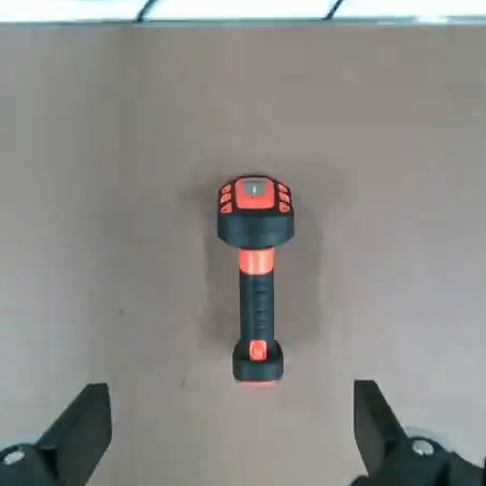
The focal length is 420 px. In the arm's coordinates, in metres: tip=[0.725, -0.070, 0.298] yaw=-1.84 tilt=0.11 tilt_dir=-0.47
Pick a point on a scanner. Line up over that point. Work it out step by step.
Scanner: at (255, 274)
Where the gripper would land: (244, 296)
Offset right in the picture ≈ 0.010 m
Offset up in the picture ≈ 0.020 m
Picture right, in the arm's axes = (cos(yaw), sin(yaw)) = (cos(-1.84), sin(-1.84)) = (-0.266, -0.964)
Picture up, in the arm's axes = (-sin(yaw), cos(yaw)) = (0.964, -0.266)
Move = offset right * picture right + offset up * picture up = 0.010 * (-0.266, -0.964) + 0.020 * (0.964, -0.266) = (0.017, -0.015) m
Goal = tip + move = (0.725, -0.070) + (0.017, -0.015) = (0.742, -0.085) m
Distance to move = sqrt(0.017^2 + (-0.015)^2) = 0.023 m
Lined up already (within 0.02 m)? 0.023 >= 0.02, so no
